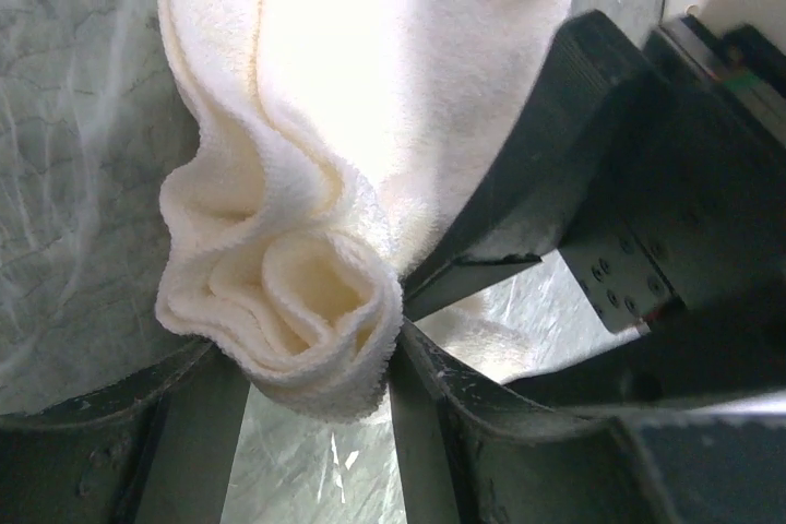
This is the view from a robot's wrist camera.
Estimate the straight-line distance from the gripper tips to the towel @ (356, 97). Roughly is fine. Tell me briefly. roughly 3 in
